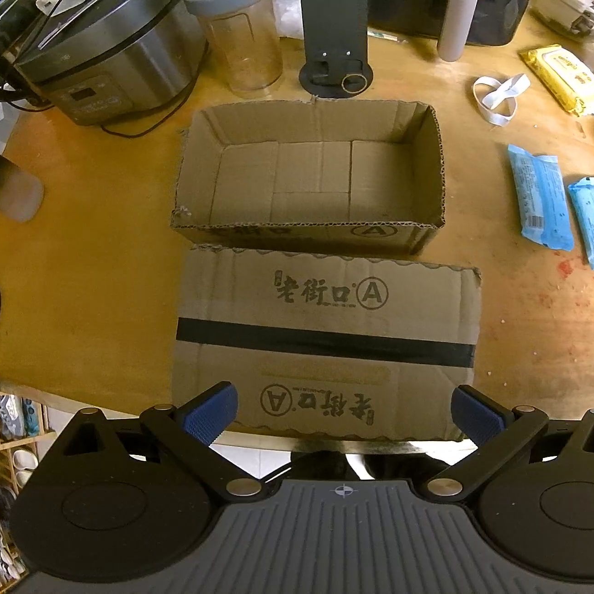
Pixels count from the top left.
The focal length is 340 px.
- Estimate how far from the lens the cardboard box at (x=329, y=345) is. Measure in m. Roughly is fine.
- 0.24 m
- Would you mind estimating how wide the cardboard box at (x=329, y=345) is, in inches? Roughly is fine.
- 5 in
